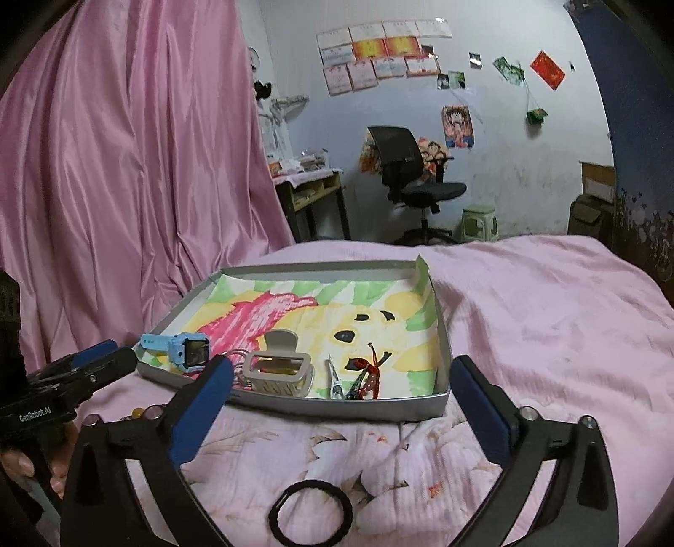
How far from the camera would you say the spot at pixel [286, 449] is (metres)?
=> 0.164
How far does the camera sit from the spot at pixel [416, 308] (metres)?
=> 0.308
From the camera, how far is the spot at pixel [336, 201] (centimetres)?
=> 209.3
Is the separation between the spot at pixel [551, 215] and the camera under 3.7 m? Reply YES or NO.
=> YES.
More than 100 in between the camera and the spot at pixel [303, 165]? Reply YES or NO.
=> NO.
